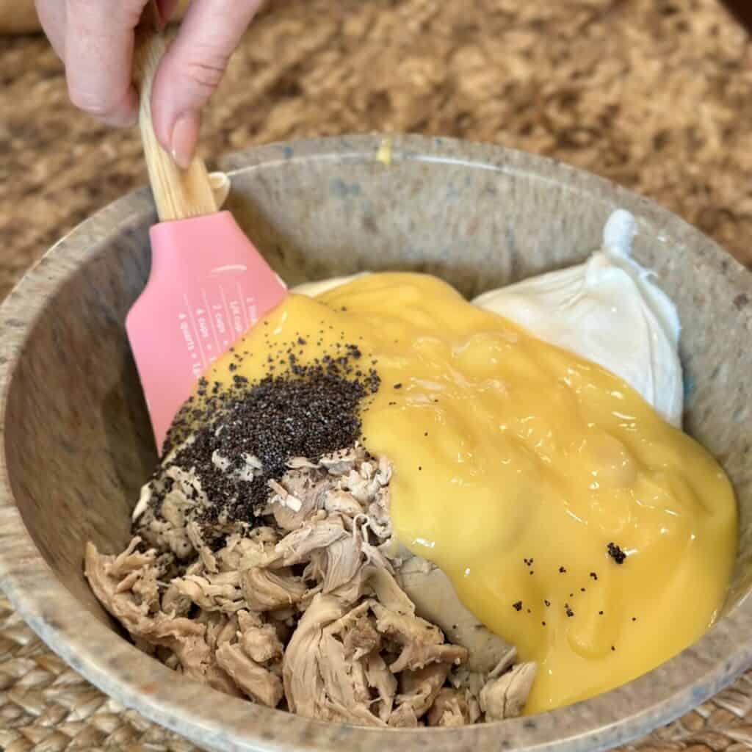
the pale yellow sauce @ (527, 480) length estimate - 165 millimetres.
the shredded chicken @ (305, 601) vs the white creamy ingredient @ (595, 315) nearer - The shredded chicken.
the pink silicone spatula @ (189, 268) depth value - 480 millimetres.
